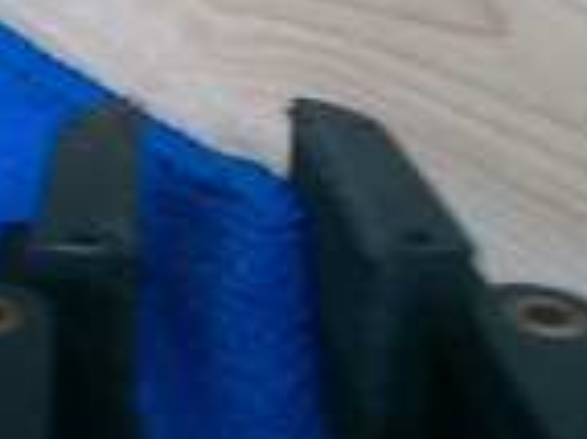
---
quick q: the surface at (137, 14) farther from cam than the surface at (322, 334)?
Yes.
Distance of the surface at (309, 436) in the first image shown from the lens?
8.5 cm.
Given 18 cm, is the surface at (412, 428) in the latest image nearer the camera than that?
Yes.
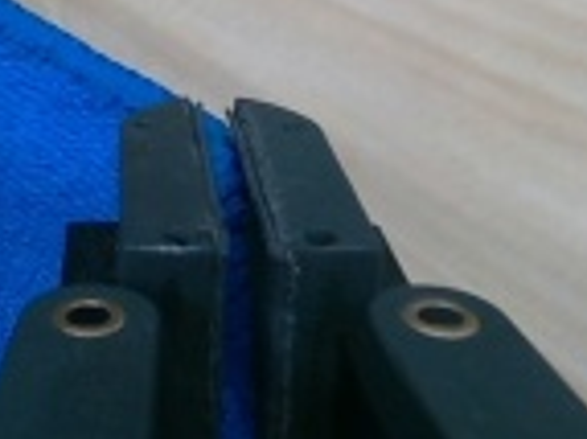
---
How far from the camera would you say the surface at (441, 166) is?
22.2 cm.
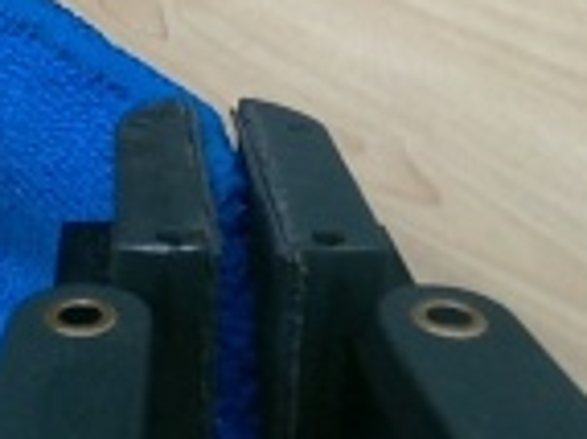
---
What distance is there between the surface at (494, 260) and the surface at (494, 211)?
1.6 cm.
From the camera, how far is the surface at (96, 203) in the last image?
11.0 cm.
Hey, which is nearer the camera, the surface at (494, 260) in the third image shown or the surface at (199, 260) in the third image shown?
The surface at (199, 260) in the third image shown.
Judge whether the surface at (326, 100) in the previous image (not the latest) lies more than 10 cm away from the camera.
Yes.
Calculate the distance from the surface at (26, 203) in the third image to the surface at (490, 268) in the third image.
14.3 cm.
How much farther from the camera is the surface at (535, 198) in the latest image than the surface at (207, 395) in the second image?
16.7 cm.
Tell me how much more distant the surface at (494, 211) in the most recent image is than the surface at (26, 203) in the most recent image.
12.7 cm.
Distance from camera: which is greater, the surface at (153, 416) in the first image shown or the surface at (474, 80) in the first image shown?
The surface at (474, 80) in the first image shown.
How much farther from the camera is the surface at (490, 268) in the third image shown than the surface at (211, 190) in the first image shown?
13.9 cm.
